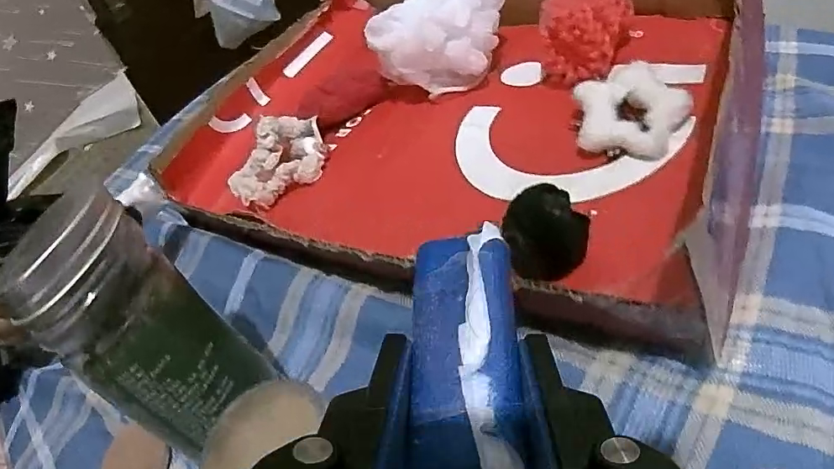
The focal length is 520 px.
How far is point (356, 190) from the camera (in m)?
0.302
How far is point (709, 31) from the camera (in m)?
0.296
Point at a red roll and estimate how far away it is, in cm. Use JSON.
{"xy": [348, 95], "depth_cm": 36.5}
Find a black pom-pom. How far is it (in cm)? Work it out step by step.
Pixel: (546, 234)
Opposite edges: (512, 199), (574, 270)
Apparent size = sqrt((574 - 512)^2 + (270 - 199)^2) = 94 px
True size: about 3.7 cm
Distance from the camera = focal length * true size / apparent size = 520 * 3.7 / 94 = 20.5 cm
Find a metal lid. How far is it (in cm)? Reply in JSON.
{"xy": [57, 254], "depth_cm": 11.5}
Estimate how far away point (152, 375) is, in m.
0.143
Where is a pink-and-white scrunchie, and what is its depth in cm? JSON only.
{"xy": [281, 162], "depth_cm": 33.6}
